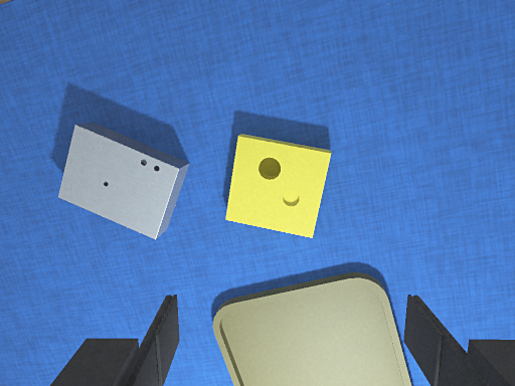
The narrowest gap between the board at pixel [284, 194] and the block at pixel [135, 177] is 5.2 centimetres.
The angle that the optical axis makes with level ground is 73 deg.
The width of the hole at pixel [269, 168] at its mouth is 2.3 centimetres.
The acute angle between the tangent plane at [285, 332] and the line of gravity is 90 deg.
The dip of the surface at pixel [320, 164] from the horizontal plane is 0 deg.
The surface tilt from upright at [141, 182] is 90 deg.
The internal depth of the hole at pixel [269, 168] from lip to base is 1.8 centimetres.
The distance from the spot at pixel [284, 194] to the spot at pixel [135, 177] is 15.3 centimetres.
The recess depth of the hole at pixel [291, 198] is 0.4 centimetres.
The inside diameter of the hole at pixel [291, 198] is 1.7 centimetres.
